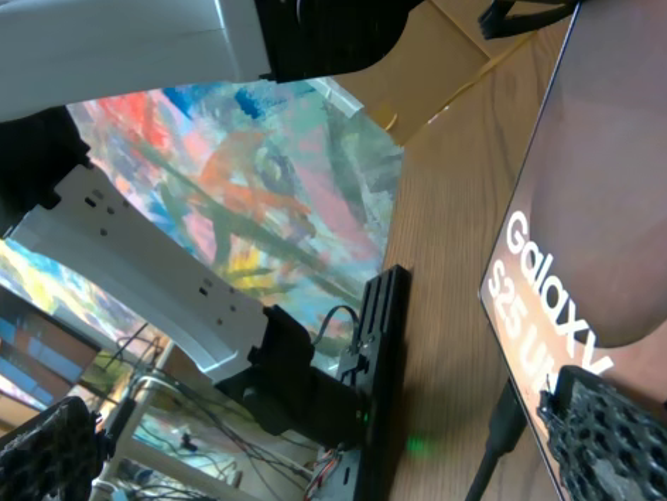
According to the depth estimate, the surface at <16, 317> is 1.405 m from the camera.
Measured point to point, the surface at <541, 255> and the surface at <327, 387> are 0.341 m apart.
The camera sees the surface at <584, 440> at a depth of 0.084 m.
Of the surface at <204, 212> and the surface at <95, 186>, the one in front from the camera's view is the surface at <95, 186>.
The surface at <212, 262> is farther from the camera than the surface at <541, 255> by 1.201 m.
